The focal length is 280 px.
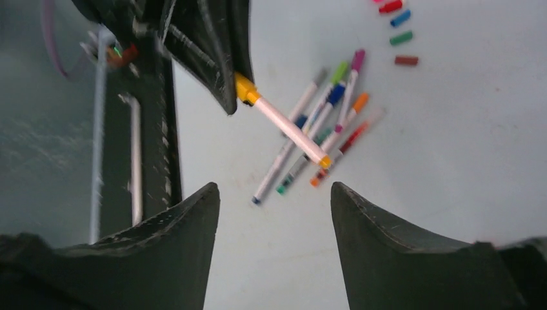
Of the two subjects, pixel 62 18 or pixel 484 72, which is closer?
pixel 484 72

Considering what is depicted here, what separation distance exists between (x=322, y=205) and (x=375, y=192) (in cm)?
7.0

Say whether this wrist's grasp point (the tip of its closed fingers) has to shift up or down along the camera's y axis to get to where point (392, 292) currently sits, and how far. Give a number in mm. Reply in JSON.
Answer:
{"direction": "down", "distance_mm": 17}

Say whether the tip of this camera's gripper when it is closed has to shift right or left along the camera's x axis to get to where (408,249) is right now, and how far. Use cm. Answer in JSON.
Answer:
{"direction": "right", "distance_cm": 3.1}

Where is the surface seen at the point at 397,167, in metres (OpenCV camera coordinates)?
(0.156, 0.016, 0.357)

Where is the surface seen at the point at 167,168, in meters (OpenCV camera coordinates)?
(-0.166, 0.020, 0.424)

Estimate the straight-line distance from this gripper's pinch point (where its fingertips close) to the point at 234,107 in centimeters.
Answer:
9.9

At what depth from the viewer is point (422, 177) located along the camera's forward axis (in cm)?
34.7

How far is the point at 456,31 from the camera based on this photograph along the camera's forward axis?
0.401 meters

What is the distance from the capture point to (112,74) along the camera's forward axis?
50.6 cm

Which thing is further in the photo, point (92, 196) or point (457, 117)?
point (92, 196)

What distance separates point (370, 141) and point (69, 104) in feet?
1.745

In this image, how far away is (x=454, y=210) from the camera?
328 mm

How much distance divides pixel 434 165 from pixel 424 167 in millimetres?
12

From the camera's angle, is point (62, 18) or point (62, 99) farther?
point (62, 18)

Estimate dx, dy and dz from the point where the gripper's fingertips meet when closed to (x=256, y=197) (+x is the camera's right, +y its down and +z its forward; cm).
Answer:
(-2.5, 3.8, 22.3)

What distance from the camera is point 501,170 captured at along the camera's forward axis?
33.2cm

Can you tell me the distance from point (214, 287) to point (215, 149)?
7.47 inches

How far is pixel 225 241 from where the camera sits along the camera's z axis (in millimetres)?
372

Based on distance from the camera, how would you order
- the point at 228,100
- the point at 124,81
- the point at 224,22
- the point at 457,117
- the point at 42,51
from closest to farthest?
the point at 224,22 → the point at 228,100 → the point at 457,117 → the point at 124,81 → the point at 42,51

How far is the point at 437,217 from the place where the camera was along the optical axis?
330 millimetres

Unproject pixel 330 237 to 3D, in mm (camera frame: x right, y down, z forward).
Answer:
(68, 103, 347)

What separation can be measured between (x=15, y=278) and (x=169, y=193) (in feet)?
1.291

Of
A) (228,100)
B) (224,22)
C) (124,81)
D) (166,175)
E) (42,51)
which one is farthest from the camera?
(42,51)

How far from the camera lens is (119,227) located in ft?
1.329

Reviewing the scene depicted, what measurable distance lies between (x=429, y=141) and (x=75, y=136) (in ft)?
1.846

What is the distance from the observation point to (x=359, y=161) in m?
0.370
